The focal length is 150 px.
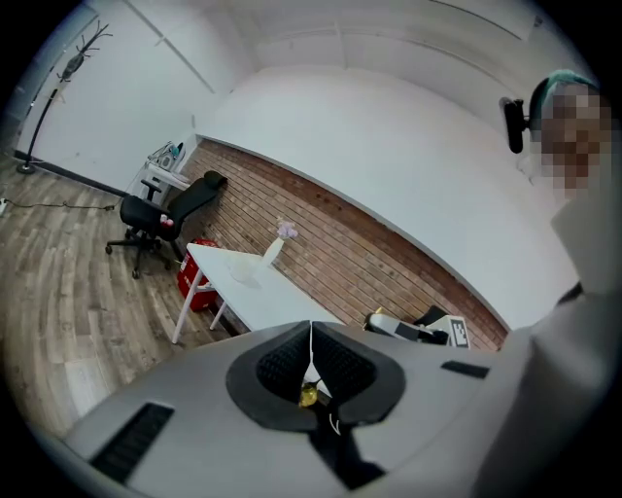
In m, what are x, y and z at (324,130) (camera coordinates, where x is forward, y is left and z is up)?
(1.020, -0.100, 0.964)

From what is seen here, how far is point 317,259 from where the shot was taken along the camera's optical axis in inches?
41.07

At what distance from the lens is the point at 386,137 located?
876 mm

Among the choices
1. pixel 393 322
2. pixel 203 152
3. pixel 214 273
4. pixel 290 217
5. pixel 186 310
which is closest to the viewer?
pixel 393 322

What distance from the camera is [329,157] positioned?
0.97m

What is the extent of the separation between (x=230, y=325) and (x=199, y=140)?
9.286 ft

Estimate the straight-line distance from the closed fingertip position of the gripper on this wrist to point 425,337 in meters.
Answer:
0.20

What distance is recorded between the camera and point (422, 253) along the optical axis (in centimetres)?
87.5

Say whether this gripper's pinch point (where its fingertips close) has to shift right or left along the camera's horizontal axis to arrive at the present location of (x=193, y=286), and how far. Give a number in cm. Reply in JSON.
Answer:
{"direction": "left", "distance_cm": 65.3}

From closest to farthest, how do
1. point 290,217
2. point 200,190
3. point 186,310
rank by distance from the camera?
point 186,310, point 290,217, point 200,190

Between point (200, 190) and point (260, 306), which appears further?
point (200, 190)

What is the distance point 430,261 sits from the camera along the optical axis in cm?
85.5

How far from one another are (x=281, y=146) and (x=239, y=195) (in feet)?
2.02

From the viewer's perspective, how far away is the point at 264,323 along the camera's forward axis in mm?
461

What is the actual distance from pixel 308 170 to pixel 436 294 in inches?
49.92

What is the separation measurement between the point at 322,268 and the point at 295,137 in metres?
1.11

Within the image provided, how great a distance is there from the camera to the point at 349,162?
3.044ft

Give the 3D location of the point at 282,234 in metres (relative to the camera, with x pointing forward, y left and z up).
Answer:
(0.943, 0.194, 0.083)

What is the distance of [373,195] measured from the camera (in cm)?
86.2

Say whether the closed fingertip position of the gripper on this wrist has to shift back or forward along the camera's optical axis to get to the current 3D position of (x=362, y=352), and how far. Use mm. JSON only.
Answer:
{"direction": "back", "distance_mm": 49}

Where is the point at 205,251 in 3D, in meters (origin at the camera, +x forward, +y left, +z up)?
(0.616, 0.512, -0.018)

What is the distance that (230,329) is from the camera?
3.731ft

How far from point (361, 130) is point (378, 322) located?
1.30m

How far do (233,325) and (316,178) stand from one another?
4.611 ft

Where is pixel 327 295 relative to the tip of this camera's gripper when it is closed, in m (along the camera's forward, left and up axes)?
(0.881, -0.097, -0.279)

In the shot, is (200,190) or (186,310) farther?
(200,190)
